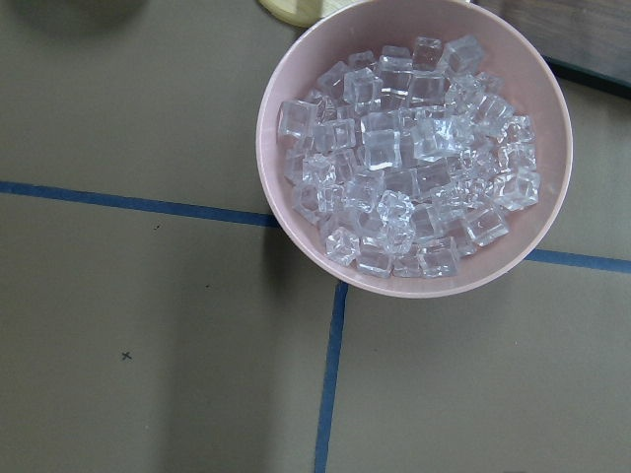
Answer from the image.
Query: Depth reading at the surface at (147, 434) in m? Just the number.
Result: 0.362
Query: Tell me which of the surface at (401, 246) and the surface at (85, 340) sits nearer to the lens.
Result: surface at (401, 246)
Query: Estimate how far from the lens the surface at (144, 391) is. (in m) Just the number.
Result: 0.366
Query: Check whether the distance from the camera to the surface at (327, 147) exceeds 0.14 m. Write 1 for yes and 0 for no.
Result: 1
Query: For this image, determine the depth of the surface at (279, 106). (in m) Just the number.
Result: 0.311
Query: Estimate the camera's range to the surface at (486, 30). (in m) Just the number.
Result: 0.312
